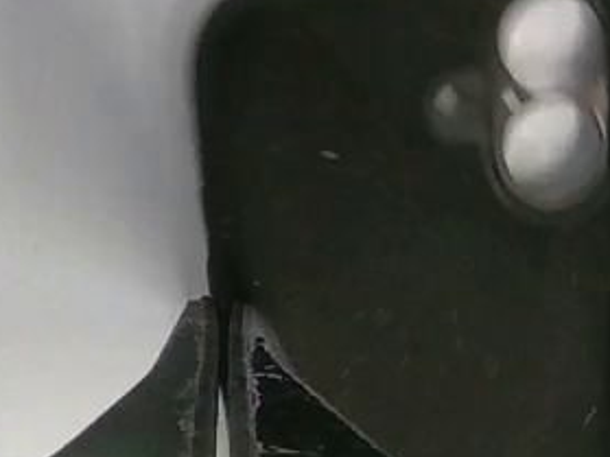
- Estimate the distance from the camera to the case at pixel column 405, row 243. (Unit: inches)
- The depth is 5.9 inches.
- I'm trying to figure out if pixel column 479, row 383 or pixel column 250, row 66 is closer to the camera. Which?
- It's pixel column 250, row 66.
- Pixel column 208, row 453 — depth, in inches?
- 3.4 inches from the camera.
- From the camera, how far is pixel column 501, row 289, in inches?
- That's 6.1 inches.
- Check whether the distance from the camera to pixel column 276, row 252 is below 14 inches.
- Yes
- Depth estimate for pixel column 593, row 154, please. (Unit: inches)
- Looks like 5.9 inches.
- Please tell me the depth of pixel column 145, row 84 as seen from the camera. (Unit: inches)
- 5.4 inches from the camera.
